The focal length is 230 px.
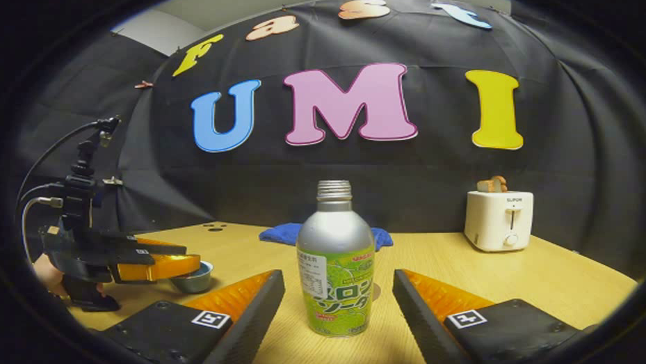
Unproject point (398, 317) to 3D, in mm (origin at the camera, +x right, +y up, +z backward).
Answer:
(93, -194, -220)

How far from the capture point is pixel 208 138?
0.658 meters

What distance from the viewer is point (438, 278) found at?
1.031 feet

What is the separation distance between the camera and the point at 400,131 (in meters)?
0.579

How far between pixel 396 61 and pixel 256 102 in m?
0.454

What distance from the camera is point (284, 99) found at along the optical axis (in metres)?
0.641

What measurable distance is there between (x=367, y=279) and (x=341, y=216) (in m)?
0.070

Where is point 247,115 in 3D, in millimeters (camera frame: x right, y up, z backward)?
(-237, 233, -637)

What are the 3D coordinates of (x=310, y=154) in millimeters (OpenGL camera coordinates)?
(-38, 94, -657)

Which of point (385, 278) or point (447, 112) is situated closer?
point (385, 278)

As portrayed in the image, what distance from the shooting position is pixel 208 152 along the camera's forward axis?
0.709 metres

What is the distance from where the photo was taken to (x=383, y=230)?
64.2 cm

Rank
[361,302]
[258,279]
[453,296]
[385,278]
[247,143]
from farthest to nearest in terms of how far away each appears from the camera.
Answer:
[247,143]
[385,278]
[361,302]
[258,279]
[453,296]

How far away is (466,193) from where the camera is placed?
1.851 ft

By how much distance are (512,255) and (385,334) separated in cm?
36.8

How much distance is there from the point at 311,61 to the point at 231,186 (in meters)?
0.542

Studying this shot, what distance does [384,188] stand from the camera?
626 millimetres

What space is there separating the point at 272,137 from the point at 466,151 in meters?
0.587

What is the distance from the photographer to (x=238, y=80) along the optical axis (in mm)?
657

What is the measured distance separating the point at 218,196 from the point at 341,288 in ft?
2.331

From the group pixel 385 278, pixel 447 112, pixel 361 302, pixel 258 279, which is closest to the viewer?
pixel 258 279

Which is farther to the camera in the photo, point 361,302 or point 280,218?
point 280,218
